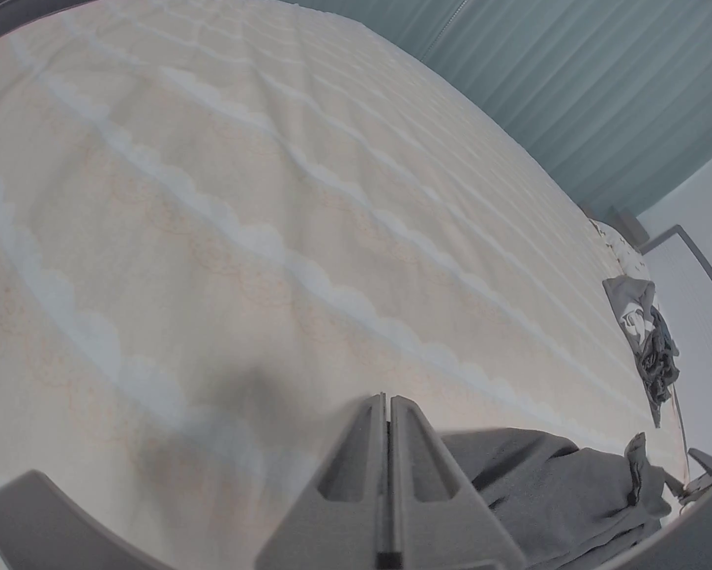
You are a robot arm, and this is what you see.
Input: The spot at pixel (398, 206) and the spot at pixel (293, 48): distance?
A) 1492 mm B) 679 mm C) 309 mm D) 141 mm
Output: C
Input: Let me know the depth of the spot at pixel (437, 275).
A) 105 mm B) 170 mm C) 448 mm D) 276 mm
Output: B
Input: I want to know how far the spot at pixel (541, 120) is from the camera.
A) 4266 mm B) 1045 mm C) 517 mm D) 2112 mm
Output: B
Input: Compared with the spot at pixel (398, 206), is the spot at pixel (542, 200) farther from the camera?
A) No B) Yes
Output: B
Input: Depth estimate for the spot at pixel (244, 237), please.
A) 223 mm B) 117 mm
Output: B
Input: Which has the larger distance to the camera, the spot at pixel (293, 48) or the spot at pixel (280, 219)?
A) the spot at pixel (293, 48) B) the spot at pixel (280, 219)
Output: A
